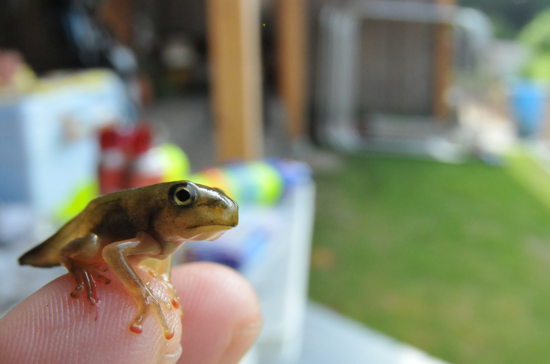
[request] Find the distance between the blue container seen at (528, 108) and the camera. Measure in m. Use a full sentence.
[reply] The camera sees the blue container seen at (528, 108) at a depth of 4.57m.
